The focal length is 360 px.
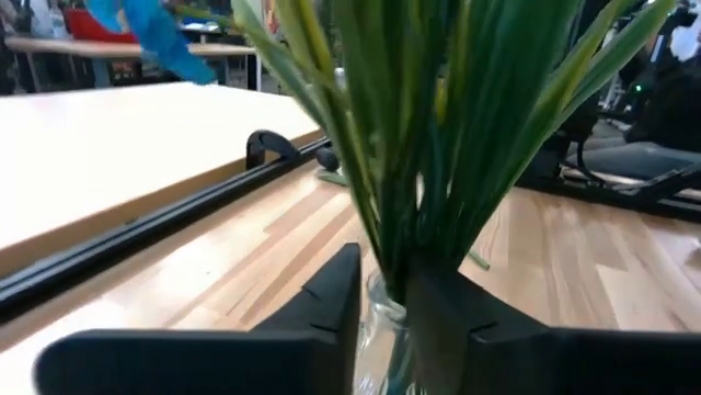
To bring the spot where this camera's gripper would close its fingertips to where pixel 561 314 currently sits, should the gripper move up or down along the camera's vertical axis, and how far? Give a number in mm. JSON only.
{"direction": "down", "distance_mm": 77}

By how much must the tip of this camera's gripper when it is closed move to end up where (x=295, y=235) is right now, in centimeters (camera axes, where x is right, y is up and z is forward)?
(-7.2, -1.8, 27.0)

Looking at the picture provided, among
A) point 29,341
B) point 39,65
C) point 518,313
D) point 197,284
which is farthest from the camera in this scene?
point 39,65

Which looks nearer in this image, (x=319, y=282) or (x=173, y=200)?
(x=319, y=282)

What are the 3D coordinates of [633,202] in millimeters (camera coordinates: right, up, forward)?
(414, -3, 517)

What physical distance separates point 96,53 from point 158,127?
1908 millimetres

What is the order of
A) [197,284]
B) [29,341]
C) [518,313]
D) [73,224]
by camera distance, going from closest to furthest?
[518,313], [29,341], [197,284], [73,224]

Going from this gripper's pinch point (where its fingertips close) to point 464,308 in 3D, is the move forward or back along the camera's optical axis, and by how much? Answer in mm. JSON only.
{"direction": "back", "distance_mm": 43}

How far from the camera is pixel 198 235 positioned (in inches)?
14.31

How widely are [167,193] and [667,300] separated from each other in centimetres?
56.9

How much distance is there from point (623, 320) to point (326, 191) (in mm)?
347

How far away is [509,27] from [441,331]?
0.216ft

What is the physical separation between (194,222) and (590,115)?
0.54 metres

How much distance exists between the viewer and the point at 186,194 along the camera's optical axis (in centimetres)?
49.9

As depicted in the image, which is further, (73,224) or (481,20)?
(73,224)

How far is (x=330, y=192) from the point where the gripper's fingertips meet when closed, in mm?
381

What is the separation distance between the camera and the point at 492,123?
0.09 metres

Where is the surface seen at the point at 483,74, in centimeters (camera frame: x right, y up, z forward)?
(3.0, 2.9, 8.1)

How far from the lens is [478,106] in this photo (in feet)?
0.28

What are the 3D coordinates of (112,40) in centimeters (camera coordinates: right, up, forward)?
(-167.4, 111.3, 244.1)

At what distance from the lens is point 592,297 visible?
0.32m

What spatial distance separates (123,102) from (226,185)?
0.68m

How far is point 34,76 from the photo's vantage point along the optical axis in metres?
2.46

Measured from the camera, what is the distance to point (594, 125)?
506 mm

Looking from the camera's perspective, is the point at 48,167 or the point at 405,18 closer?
the point at 405,18

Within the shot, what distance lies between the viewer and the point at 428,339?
7.8cm

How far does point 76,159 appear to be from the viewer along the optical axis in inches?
20.95
